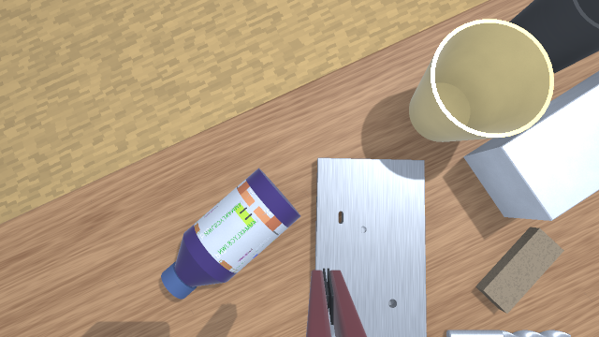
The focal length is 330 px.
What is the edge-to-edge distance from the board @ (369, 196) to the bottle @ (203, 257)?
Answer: 0.017 meters
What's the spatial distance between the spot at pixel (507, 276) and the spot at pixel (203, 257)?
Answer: 0.273 meters
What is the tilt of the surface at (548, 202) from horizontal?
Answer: 0 deg
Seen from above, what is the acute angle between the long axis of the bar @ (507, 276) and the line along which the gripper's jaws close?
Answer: 45 deg
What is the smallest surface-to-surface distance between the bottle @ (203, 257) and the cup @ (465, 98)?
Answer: 0.135 meters
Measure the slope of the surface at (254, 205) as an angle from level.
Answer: 8 deg
